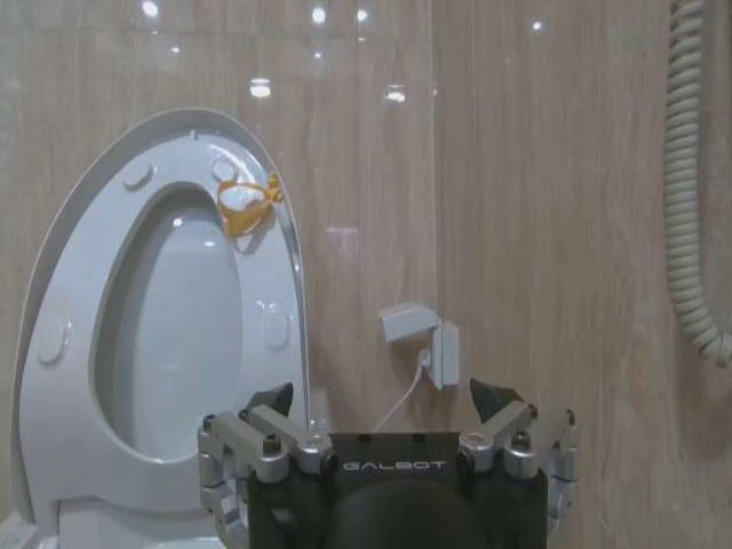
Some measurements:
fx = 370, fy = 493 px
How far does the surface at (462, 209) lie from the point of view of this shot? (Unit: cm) 74.1 centimetres
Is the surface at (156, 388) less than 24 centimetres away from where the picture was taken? no
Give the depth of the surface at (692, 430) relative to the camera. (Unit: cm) 27.7 centimetres
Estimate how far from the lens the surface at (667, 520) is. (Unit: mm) 299 millimetres
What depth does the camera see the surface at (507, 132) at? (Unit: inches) 21.8 inches
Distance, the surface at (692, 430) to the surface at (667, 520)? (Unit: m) 0.066 metres
